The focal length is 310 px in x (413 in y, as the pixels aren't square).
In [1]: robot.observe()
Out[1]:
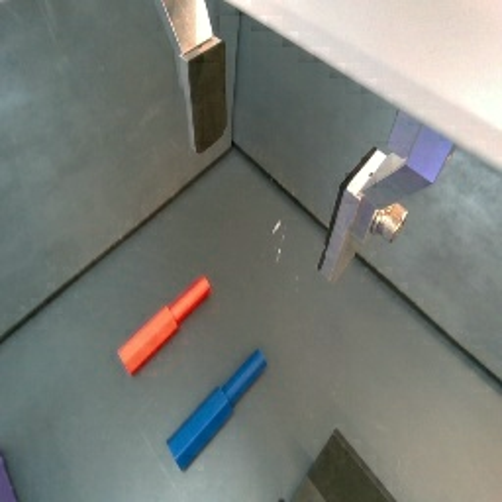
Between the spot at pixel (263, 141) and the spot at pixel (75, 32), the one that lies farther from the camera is the spot at pixel (263, 141).
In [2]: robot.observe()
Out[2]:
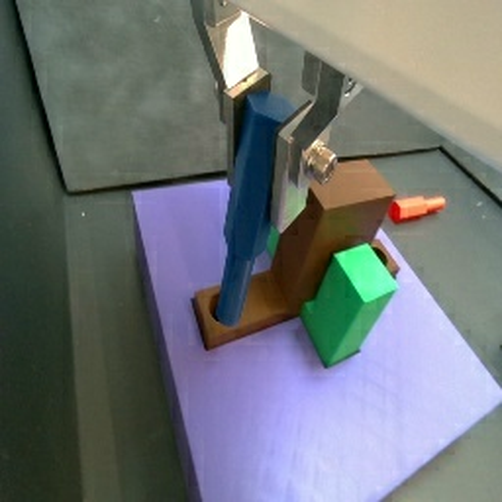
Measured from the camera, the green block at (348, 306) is 188mm away.
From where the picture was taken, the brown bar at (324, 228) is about 184mm away.
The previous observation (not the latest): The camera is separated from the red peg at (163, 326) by 298mm.
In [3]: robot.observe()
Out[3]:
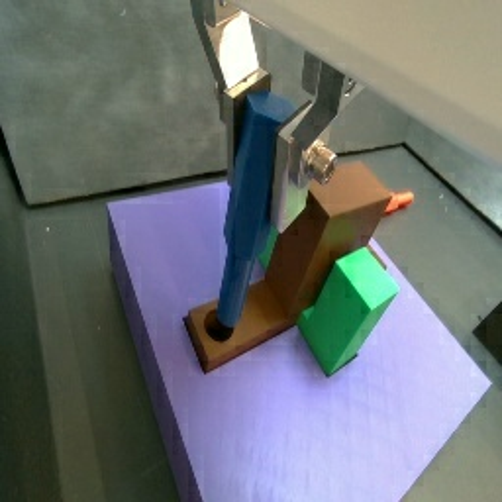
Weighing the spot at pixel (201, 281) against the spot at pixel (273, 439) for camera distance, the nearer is the spot at pixel (273, 439).
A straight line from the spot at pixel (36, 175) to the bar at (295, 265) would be 256mm long.
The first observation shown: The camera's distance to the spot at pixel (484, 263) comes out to 292mm.
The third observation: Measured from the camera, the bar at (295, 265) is 195mm away.
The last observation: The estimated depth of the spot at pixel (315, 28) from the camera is 72mm.
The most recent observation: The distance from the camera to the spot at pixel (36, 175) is 289mm.
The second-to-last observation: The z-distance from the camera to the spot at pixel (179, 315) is 212mm.
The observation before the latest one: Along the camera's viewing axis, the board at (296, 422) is 186mm out.
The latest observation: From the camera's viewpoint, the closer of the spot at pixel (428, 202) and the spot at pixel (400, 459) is the spot at pixel (400, 459).
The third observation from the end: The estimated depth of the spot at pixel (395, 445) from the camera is 267mm.
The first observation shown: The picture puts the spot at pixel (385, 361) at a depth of 301mm.
